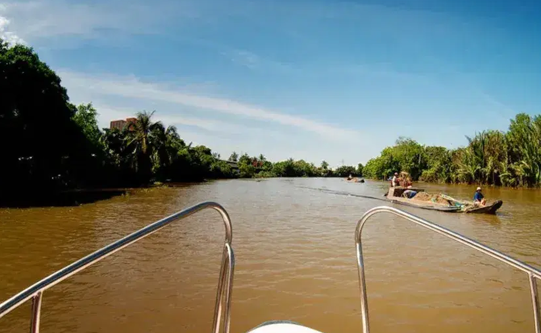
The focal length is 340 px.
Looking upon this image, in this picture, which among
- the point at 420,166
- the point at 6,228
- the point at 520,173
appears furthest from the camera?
the point at 420,166

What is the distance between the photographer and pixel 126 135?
36998mm

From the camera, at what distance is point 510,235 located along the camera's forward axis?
9.51 metres

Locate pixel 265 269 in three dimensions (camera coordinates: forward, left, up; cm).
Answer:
(633, 9, -196)

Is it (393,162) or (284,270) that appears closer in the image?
(284,270)

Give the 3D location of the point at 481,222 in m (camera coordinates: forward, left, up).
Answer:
(11.75, -7.54, -2.00)

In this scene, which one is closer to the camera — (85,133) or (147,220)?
(147,220)

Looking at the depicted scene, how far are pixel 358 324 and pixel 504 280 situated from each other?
11.2 feet

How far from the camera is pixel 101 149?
2887cm

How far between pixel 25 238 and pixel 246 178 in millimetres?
57790

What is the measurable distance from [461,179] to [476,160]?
5.90m

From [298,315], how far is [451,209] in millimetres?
11771

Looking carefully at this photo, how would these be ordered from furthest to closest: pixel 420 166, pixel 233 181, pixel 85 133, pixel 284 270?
pixel 420 166
pixel 233 181
pixel 85 133
pixel 284 270

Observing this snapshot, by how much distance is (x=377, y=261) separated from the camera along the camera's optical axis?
6920 millimetres

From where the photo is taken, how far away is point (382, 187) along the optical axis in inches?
1384

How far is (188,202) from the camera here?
18483mm

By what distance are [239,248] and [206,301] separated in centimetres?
304

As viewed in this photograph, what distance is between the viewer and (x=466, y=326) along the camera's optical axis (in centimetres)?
417

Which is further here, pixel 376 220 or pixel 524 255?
pixel 376 220

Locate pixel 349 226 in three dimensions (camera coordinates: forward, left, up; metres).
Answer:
(11.02, -2.61, -2.00)

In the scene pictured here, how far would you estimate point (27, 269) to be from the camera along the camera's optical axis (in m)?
6.30

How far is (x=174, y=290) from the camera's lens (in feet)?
17.8

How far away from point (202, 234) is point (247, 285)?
4.47m
